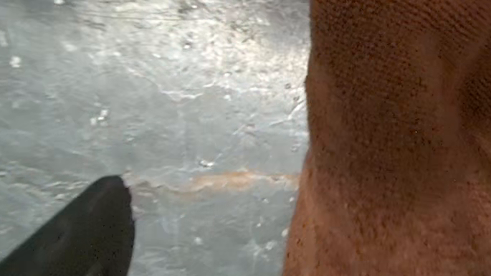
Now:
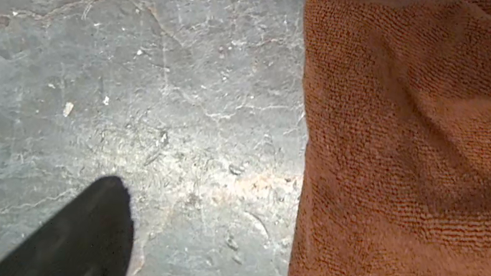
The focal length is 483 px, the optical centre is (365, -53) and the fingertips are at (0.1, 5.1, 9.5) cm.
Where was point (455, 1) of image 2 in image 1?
out of view
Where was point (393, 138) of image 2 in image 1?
[447, 202]
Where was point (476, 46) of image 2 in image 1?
out of view
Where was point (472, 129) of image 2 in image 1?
out of view
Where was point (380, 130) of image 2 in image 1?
[430, 192]
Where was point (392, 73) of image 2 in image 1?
[449, 97]
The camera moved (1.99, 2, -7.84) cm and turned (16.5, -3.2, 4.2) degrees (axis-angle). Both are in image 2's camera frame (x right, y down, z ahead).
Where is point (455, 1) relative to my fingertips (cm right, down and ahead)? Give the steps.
Match in image 1: out of view, so can't triangulate
Depth by eye ≈ 19.3 cm
Right of the camera ≈ 3.6 cm
Down from the camera ≈ 2.0 cm
Offset = (right, down, depth) − fingertips = (3.6, 2.0, 19.3) − (0.1, 5.1, 9.5) = (3.5, -3.1, 9.8) cm
Is that point where the fingertips would close? no
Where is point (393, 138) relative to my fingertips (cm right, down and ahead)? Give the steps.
Match in image 1: (447, 202)
Lens distortion: small
Without the rotation = (447, 202) rotated by (-16.5, 3.2, -4.2) degrees = (527, 414)
Shift in y = 414 − 138 = 276 px
Pixels from centre = 414 − (-53) = 467 px
Depth = (focal length × move down − pixels from centre × move ahead) / shift = (483 × 2 − 467 × (-7.84)) / 276 = (966 − (-3661.28)) / 276 = 4627.28 / 276 = 16.8 cm
Right of the camera ≈ 1.0 cm
Down from the camera ≈ 6.2 cm
Offset = (right, down, depth) − fingertips = (1.0, 6.2, 16.8) − (0.1, 5.1, 9.5) = (0.9, 1.1, 7.3) cm
Is that point where the fingertips would close? no
